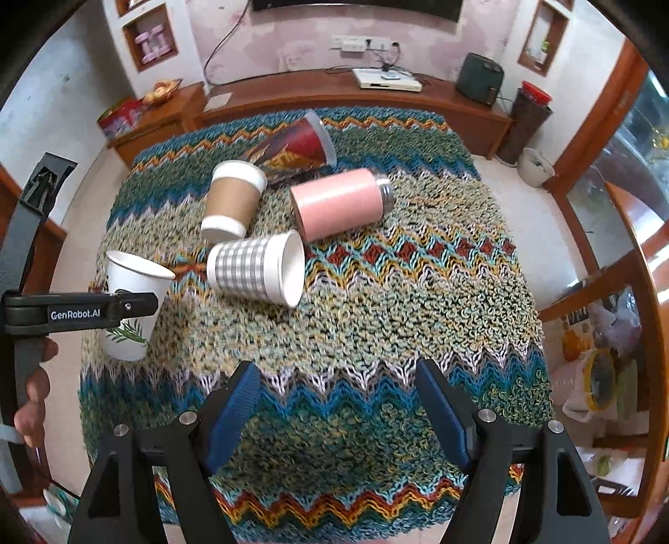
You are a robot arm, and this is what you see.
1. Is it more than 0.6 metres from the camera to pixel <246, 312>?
No.
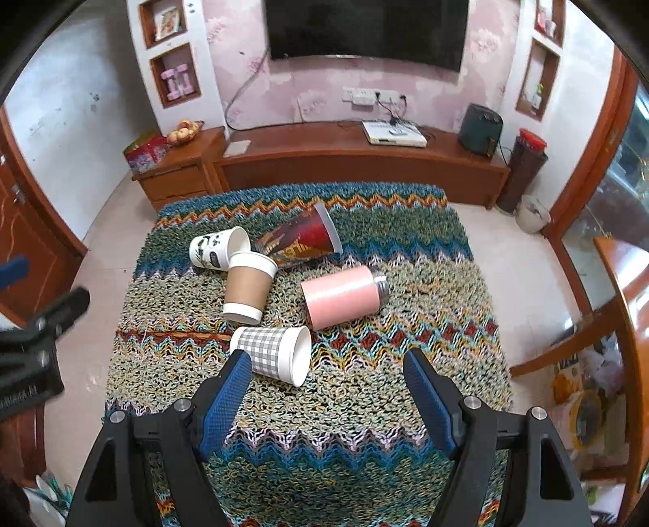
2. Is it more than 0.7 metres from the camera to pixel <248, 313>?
No.
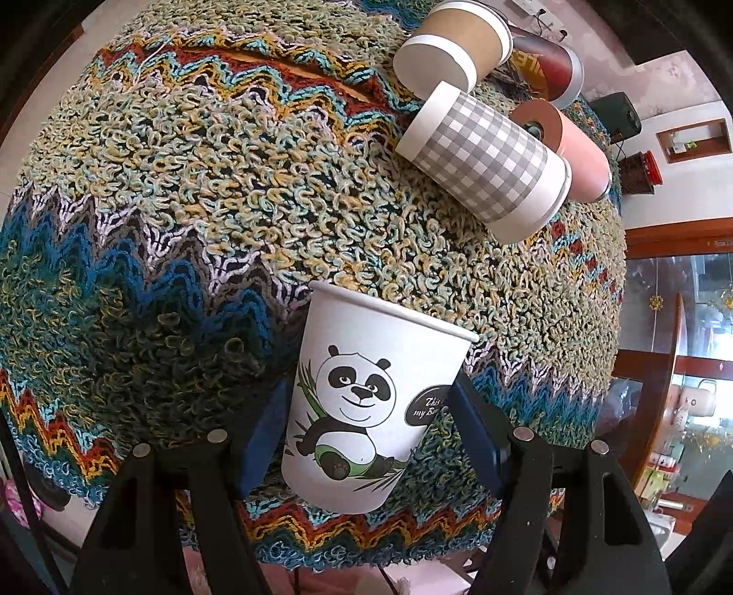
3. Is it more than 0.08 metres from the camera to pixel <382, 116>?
Yes.
